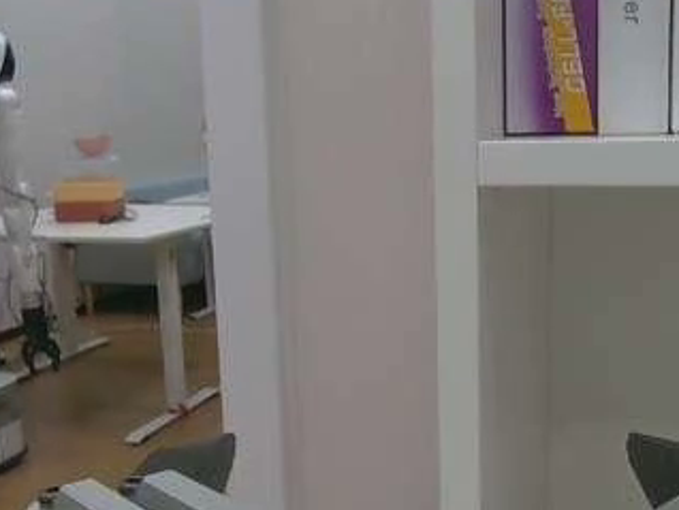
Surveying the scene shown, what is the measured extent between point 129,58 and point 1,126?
2.34 metres

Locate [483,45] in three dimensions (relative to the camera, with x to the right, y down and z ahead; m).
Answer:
(0.060, -0.087, 0.346)

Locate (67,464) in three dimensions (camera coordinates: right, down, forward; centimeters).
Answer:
(-86.8, 67.1, 272.5)

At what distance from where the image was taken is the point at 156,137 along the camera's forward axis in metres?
5.07

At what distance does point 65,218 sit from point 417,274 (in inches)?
108.74

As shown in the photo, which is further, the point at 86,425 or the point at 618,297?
the point at 86,425

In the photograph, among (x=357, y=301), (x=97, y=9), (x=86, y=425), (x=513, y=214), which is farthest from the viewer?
(x=97, y=9)

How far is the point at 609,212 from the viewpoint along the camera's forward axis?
1.804 feet

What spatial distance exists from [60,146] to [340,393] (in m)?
4.02

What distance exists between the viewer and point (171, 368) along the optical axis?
3.06 m

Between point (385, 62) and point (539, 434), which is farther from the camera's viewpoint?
point (385, 62)

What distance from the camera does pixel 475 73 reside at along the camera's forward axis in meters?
0.33

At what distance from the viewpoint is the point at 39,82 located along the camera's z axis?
13.955 ft

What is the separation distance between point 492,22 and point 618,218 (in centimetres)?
23.9

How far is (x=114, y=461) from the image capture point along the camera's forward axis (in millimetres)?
2717

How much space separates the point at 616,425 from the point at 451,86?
33.5 centimetres

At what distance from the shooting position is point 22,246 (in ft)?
8.94

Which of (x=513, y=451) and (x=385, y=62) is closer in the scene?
(x=513, y=451)

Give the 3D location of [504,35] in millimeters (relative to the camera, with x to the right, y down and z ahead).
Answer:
(76, -101, 381)

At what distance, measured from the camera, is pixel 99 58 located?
15.256 ft

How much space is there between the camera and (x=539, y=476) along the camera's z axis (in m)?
0.54

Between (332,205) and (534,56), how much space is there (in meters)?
0.27

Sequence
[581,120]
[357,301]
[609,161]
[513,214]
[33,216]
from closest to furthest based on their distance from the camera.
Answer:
[609,161] < [581,120] < [513,214] < [357,301] < [33,216]
